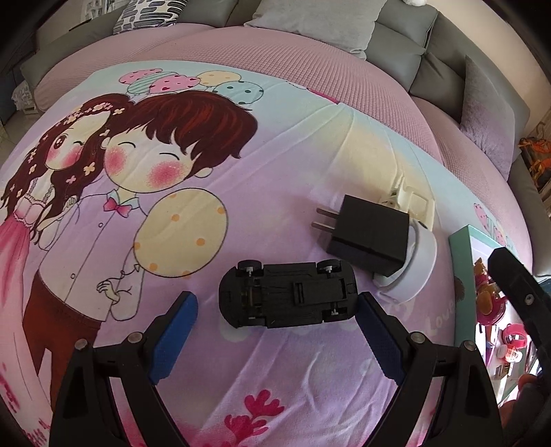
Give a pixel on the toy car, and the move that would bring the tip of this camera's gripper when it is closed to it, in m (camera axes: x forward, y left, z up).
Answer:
(288, 294), offset (-0.026, -0.007, 0.006)

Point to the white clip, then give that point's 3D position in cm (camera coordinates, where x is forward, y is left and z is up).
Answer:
(410,203), at (15.3, -11.6, 2.9)

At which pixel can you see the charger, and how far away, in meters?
(368, 236), 0.122 meters

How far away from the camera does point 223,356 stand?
0.334 feet

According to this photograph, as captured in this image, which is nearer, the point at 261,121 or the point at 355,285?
the point at 355,285

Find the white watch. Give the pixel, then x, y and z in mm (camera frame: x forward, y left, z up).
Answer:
(413, 272), at (109, -86, -22)

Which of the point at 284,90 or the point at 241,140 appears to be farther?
the point at 284,90

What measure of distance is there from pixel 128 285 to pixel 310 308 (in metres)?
0.107

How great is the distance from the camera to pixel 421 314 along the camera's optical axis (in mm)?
138

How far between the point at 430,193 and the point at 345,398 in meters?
0.234

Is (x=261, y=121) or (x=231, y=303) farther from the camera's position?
(x=261, y=121)

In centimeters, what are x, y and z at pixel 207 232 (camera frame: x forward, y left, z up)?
(12.9, 4.3, 0.3)

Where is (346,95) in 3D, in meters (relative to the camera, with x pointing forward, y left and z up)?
(0.281, -0.121, 0.236)

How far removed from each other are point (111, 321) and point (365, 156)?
25.6 cm

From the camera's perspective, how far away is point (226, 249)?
12.8 centimetres

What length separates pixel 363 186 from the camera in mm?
175

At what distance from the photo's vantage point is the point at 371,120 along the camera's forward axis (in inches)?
9.56

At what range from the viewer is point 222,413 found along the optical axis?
86 millimetres

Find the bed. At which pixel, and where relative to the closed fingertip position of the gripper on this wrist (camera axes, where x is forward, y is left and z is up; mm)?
(276, 361), offset (-24, -1, -37)

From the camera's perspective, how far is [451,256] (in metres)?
0.171

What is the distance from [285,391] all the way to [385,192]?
0.606ft

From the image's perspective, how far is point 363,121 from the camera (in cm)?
23.0
